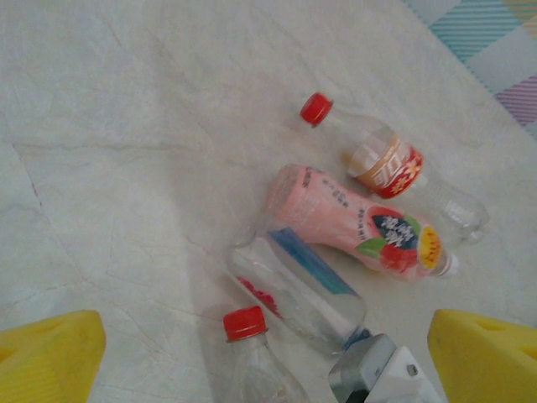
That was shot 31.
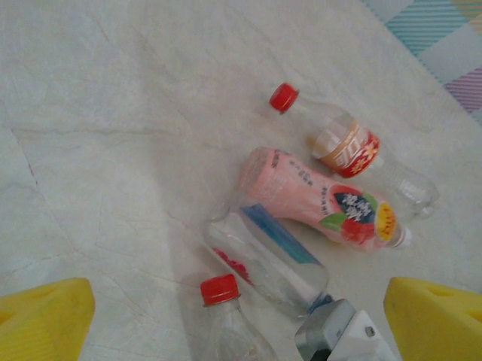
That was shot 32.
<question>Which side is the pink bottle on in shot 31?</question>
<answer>Right</answer>
